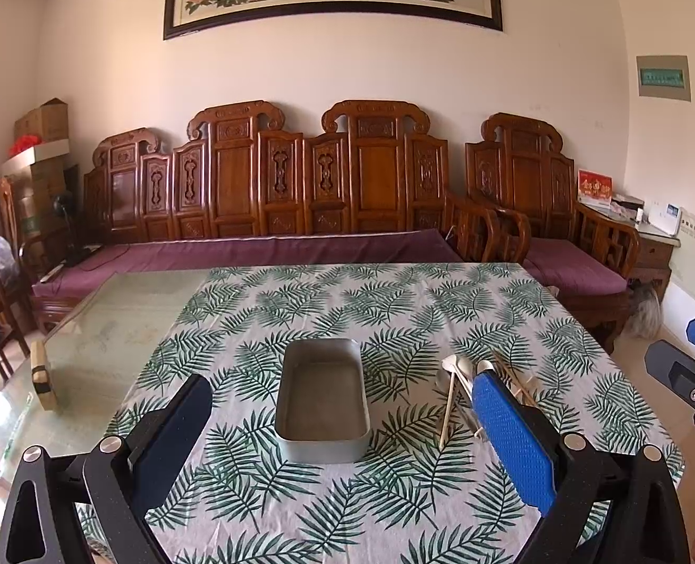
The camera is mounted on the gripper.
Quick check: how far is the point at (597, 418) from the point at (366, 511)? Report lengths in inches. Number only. 16.0
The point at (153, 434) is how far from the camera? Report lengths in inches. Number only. 2.9
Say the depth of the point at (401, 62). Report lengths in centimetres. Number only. 129.8
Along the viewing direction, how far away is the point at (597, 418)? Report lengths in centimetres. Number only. 38.6
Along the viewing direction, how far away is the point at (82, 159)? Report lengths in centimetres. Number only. 140.0
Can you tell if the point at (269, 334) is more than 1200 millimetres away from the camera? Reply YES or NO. NO.
